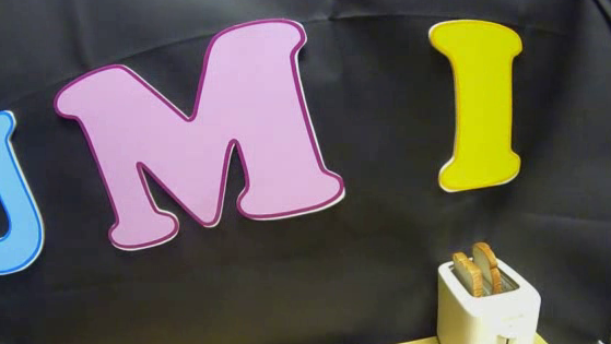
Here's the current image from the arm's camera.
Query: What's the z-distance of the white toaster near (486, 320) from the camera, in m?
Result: The distance between the lens and the white toaster near (486, 320) is 0.39 meters.
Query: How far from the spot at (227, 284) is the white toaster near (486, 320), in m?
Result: Straight-line distance, the white toaster near (486, 320) to the spot at (227, 284): 0.39 meters.
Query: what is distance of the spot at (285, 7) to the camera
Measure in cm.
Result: The z-distance from the camera to the spot at (285, 7) is 43 centimeters.
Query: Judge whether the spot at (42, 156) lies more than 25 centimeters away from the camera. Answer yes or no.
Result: yes
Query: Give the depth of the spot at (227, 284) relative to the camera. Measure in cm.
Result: From where the picture was taken, the spot at (227, 284) is about 51 centimeters away.
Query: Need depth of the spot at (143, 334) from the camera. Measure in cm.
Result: From the lens, the spot at (143, 334) is about 52 centimeters away.
